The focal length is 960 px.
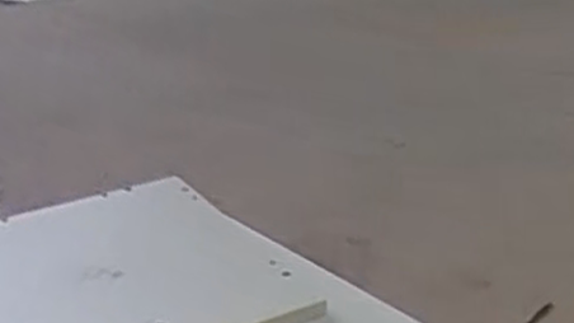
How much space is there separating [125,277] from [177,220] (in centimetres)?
15.8

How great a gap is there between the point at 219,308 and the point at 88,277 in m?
0.15

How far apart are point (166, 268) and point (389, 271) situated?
469mm

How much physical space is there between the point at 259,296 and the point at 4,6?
2059 millimetres

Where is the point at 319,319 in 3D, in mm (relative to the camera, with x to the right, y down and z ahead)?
(33, 161, 976)

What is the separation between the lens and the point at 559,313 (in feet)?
4.26

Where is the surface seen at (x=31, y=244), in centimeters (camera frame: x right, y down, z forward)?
(-28.9, 9.5, 112.2)

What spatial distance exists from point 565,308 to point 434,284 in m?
0.20

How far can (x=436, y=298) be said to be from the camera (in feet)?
4.44

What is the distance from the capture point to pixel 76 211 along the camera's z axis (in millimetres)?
1176

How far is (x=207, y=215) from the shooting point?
1.20 m

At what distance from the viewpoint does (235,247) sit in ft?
3.67

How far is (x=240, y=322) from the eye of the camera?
0.97m

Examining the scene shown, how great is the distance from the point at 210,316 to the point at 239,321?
0.03 meters

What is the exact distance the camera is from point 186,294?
3.281ft

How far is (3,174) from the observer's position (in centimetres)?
179.6

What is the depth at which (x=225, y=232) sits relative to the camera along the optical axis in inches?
45.71

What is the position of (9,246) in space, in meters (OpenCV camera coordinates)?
(-0.311, 0.096, 1.115)
